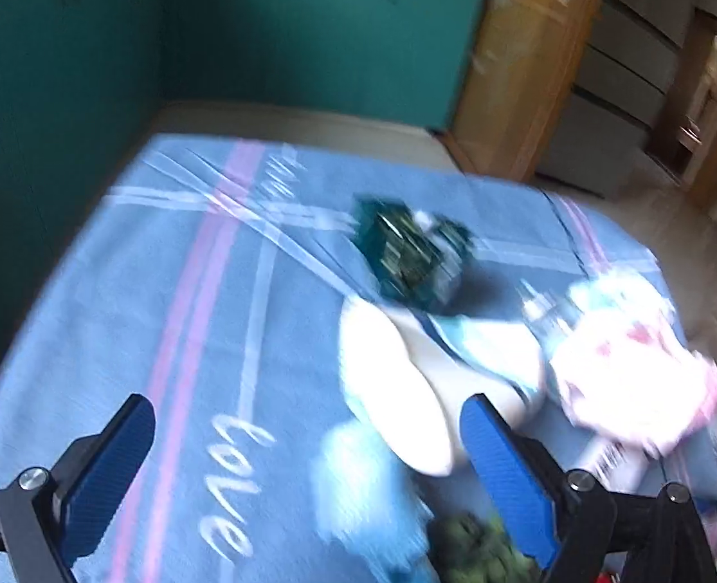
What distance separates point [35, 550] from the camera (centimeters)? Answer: About 3.8 centimeters from the camera.
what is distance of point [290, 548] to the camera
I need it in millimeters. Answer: Roughly 139 millimeters from the viewpoint.
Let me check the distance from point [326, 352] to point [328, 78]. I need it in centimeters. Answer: That's roughly 157.7 centimeters.
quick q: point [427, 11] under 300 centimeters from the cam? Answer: Yes
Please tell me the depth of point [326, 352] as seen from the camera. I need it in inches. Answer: Point [326, 352] sits about 8.5 inches away.
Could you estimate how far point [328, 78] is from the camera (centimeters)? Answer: I'd say 148.9 centimeters.
